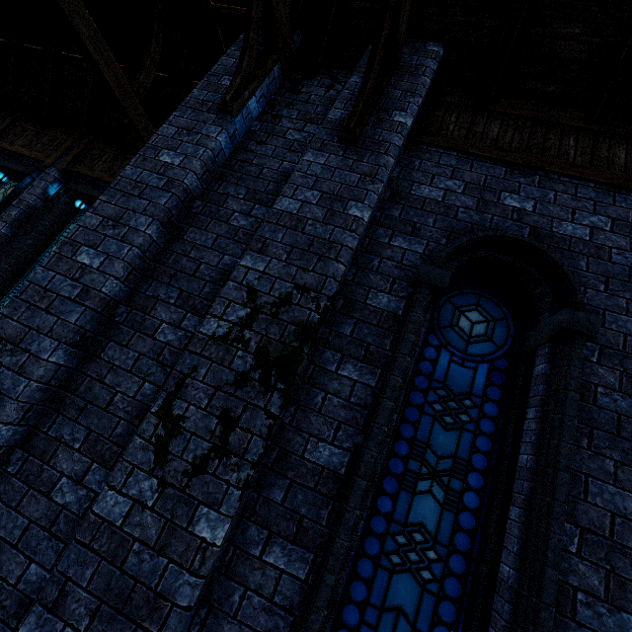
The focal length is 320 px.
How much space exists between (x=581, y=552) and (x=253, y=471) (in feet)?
7.86

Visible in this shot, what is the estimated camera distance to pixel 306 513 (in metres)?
2.43

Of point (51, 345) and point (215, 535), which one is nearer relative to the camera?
point (215, 535)

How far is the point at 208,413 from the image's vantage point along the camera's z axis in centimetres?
250

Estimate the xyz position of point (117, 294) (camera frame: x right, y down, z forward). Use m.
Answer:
(-2.02, -0.22, 3.21)

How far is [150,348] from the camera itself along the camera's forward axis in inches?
121

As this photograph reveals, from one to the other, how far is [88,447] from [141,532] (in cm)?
100

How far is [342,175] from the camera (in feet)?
11.3

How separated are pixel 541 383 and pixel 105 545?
11.7ft

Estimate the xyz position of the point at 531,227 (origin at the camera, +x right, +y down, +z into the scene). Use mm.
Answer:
(2282, -935, 3342)

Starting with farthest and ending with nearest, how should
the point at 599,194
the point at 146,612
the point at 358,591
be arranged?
the point at 599,194 → the point at 358,591 → the point at 146,612

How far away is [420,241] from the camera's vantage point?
11.0 ft

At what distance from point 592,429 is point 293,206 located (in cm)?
329

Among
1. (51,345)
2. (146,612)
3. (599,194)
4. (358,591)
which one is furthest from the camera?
(599,194)

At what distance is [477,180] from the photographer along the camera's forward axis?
3.65 m

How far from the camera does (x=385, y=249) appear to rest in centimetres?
335

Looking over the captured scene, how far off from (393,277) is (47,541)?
3.67 m

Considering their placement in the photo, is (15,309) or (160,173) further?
(160,173)

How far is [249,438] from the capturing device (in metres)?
2.41

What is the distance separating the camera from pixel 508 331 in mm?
3367

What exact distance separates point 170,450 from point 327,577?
141 cm

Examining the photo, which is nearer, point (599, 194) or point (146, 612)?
point (146, 612)

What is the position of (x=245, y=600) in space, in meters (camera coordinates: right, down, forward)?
(-0.50, 2.02, 2.24)
